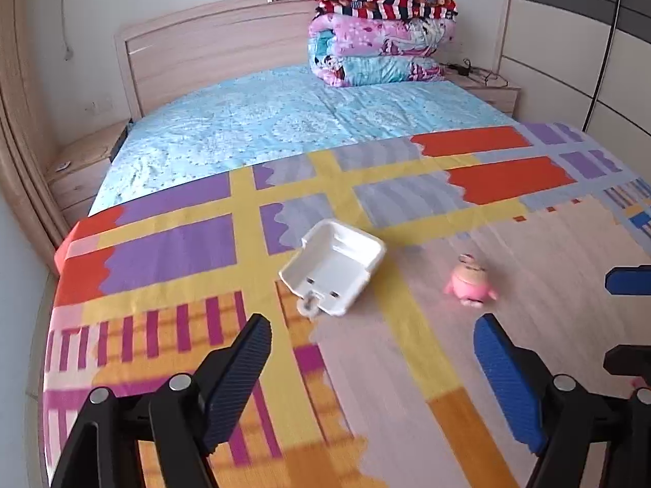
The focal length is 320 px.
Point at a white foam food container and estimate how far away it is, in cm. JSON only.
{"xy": [333, 268], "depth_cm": 21.9}
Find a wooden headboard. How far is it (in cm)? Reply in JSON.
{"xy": [202, 41], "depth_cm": 119.6}
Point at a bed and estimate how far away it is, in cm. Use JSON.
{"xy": [274, 128], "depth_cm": 96.1}
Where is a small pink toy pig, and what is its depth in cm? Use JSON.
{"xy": [469, 283], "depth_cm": 20.2}
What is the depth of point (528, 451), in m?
0.14
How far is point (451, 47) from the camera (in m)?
1.77
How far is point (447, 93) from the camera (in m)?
1.33
